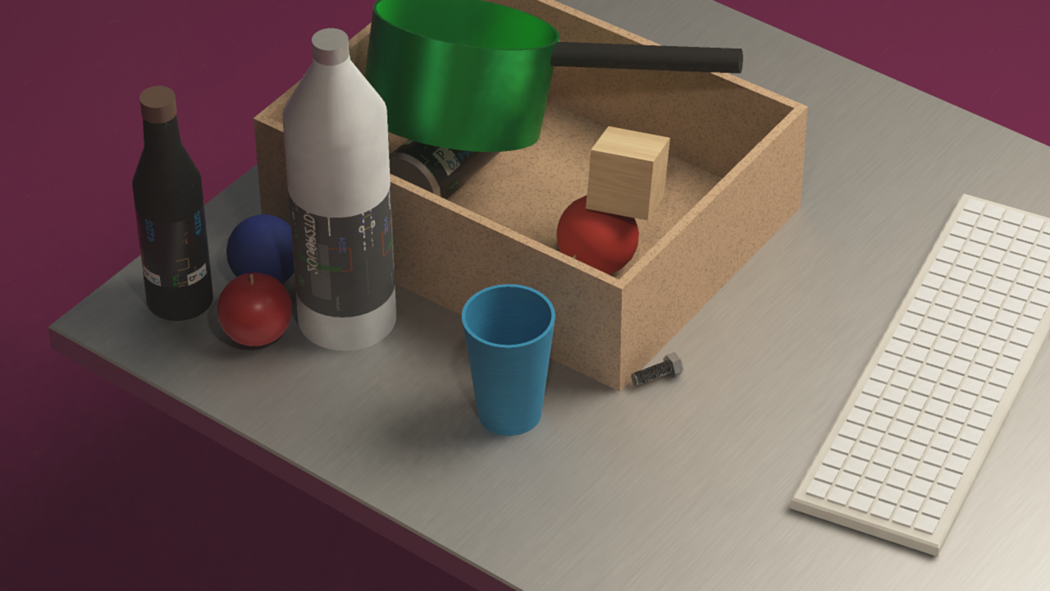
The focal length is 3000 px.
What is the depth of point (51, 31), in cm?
401.0
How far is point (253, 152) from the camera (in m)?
3.82
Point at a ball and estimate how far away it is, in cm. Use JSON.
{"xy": [262, 247], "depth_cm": 266.7}
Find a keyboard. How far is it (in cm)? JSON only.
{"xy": [938, 382], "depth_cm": 259.8}
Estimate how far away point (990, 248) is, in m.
2.72
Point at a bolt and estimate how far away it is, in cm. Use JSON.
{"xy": [659, 369], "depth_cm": 261.3}
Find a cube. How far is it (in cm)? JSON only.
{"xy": [627, 173], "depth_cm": 263.8}
